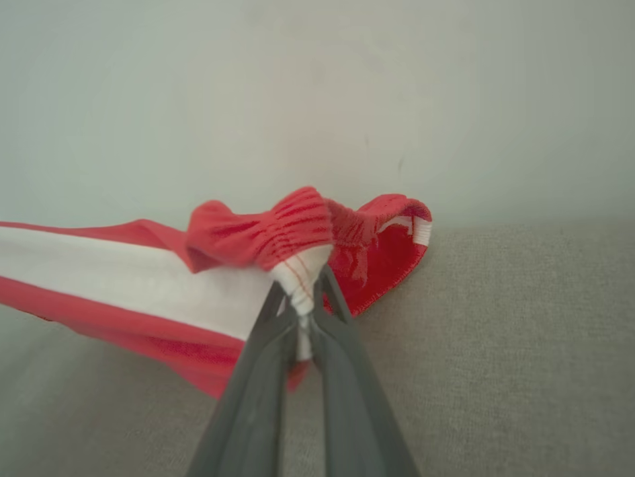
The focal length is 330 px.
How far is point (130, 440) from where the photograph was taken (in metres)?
0.185

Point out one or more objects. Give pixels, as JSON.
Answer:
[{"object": "gathered elastic waistband", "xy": [289, 230]}]

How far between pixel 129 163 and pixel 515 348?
585 millimetres

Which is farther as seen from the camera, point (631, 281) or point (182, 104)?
point (182, 104)

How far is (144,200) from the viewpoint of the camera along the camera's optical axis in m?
0.579

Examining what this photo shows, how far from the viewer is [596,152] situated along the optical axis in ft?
1.026

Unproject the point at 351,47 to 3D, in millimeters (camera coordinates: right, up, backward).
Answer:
(35, 190, -340)

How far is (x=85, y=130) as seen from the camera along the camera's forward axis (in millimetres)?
535

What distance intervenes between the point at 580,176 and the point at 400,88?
0.663 ft

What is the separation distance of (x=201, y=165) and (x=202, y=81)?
118 millimetres

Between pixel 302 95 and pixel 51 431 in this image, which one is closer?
pixel 51 431

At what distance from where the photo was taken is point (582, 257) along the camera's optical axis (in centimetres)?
19.8

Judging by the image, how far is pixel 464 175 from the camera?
1.212 ft

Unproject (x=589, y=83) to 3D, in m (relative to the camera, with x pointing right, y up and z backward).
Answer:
(0.238, 0.135, -0.288)

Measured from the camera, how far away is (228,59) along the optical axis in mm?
390

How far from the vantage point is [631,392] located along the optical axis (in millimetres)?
124

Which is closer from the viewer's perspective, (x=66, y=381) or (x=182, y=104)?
(x=66, y=381)

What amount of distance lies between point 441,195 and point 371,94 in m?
0.139
